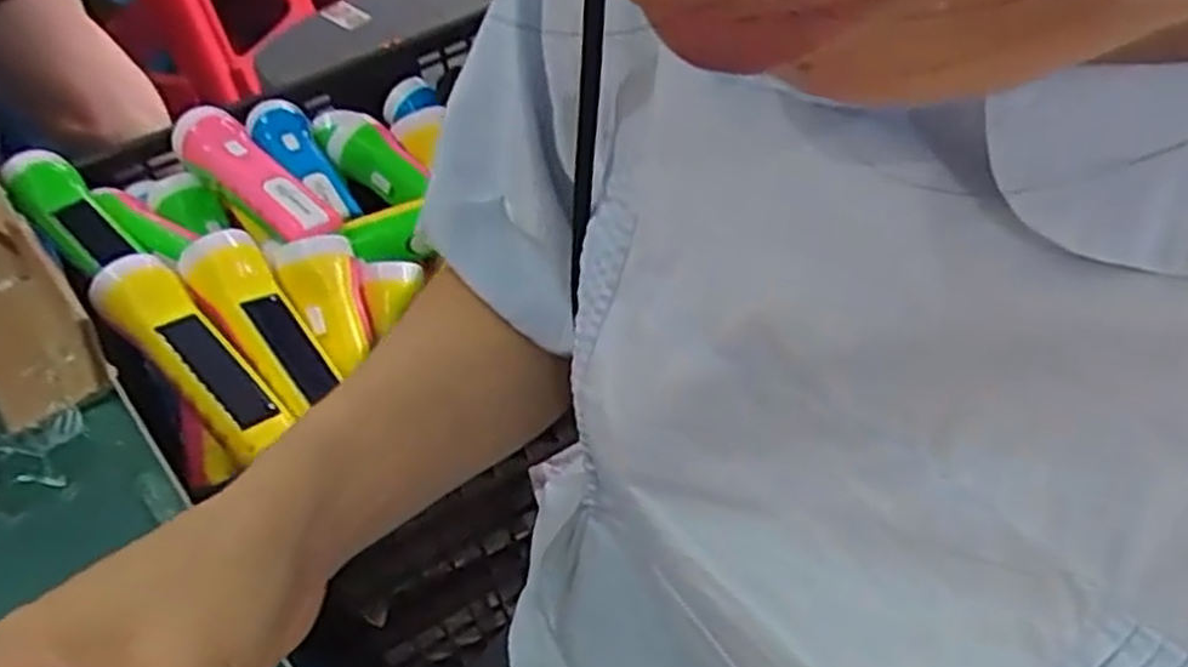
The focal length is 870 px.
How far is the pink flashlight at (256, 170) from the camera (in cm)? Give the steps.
Edge pixels: (181, 115), (310, 236)
Physical size ≈ 13.3 cm
Apparent size = √((310 - 181)² + (236 - 115)²) = 177 px
Depth = focal length · physical size / apparent size = 870 · 13.3 / 177 = 65.4 cm
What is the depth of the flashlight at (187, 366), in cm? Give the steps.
Edge pixels: (109, 264), (272, 444)
Physical size ≈ 15.5 cm
Apparent size = √((272 - 109)² + (444 - 264)²) = 243 px
Depth = focal length · physical size / apparent size = 870 · 15.5 / 243 = 55.5 cm
